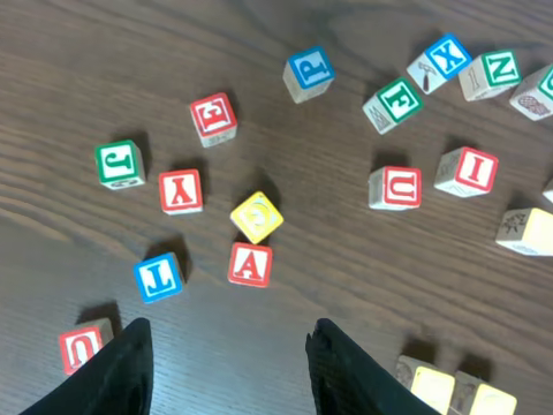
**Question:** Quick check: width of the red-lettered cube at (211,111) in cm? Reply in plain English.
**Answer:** The true width of the red-lettered cube at (211,111) is 3.1 centimetres.

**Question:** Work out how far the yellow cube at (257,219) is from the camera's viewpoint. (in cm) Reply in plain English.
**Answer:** From the viewpoint of this photo, the yellow cube at (257,219) is 28.6 centimetres away.

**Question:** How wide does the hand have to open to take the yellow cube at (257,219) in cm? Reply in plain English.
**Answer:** For the yellow cube at (257,219), the width is 3.1 centimetres.

